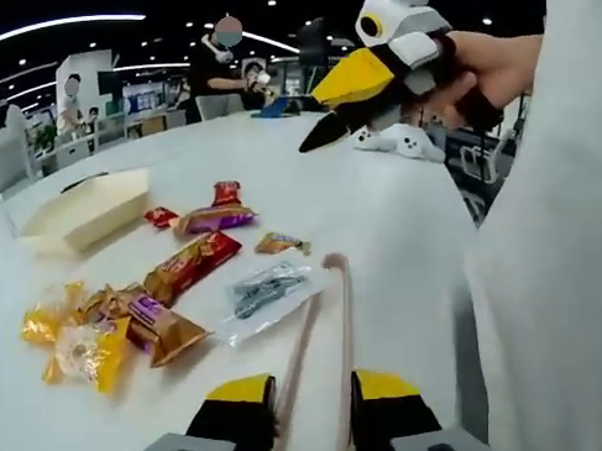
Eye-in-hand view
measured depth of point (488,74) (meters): 0.161
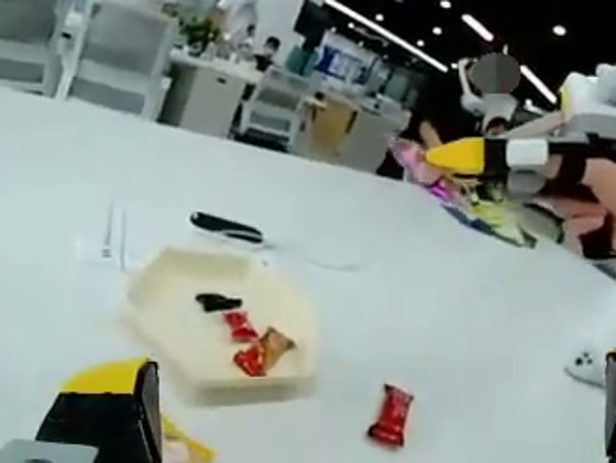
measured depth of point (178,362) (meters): 0.343
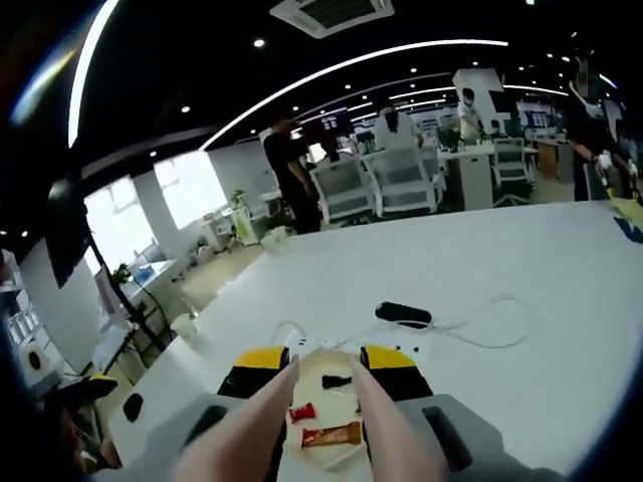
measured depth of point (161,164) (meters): 3.553
